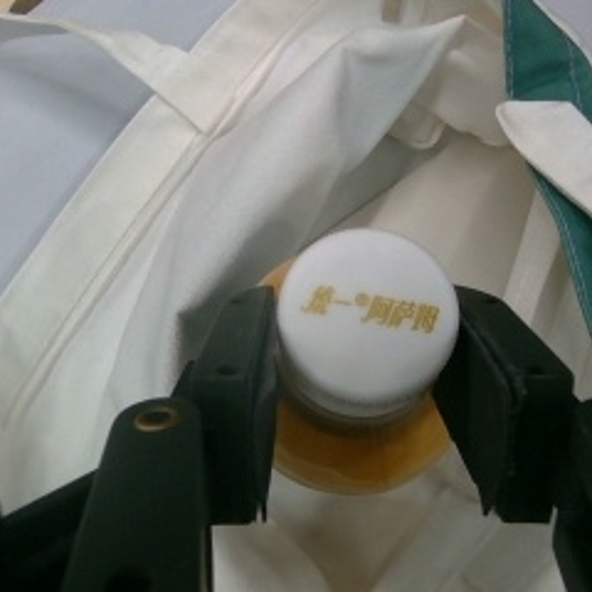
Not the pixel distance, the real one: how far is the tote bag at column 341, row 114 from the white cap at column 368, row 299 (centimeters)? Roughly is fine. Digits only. 13
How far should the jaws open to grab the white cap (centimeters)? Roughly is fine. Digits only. 3
